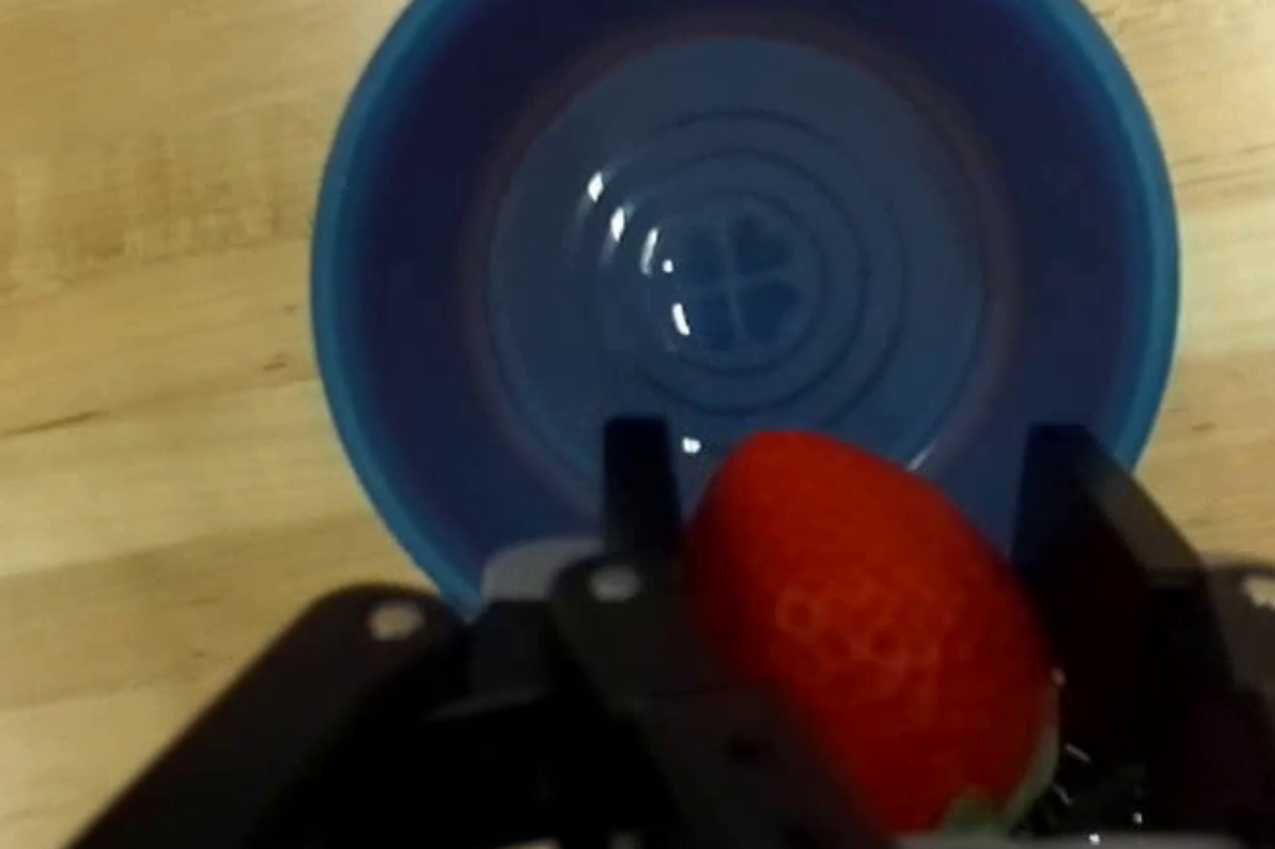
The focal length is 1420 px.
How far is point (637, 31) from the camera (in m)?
0.231
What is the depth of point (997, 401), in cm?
22.4
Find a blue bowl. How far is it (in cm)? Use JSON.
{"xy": [745, 188], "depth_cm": 23.8}
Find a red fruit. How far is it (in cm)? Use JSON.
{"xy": [858, 594], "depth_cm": 14.5}
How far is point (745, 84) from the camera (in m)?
0.236
